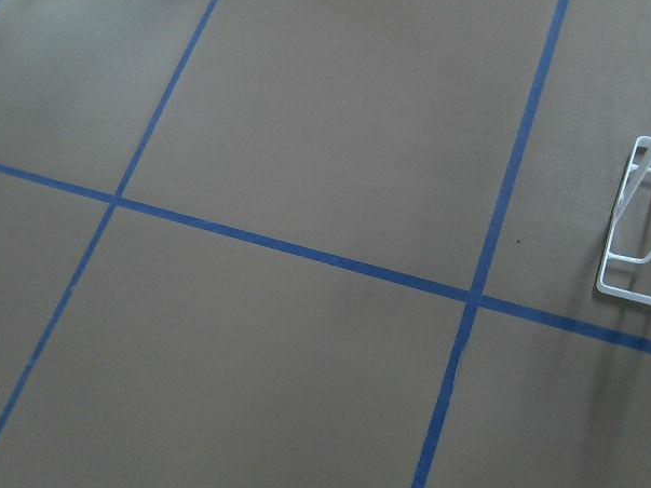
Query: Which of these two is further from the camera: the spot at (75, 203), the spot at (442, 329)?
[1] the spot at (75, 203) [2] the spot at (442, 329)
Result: 1
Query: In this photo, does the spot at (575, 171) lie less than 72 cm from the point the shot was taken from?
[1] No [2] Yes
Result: 2
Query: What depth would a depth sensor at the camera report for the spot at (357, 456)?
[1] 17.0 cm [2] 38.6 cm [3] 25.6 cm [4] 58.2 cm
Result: 2
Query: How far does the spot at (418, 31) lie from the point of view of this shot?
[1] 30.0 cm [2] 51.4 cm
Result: 2
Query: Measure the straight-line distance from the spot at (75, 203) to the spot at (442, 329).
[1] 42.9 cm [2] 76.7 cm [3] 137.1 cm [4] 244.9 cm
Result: 1
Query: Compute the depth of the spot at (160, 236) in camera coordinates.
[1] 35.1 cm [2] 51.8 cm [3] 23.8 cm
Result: 2
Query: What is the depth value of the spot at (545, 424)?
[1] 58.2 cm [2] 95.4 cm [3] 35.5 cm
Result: 3
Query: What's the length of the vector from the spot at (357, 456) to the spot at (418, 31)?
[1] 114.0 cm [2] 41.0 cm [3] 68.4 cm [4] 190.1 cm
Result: 2
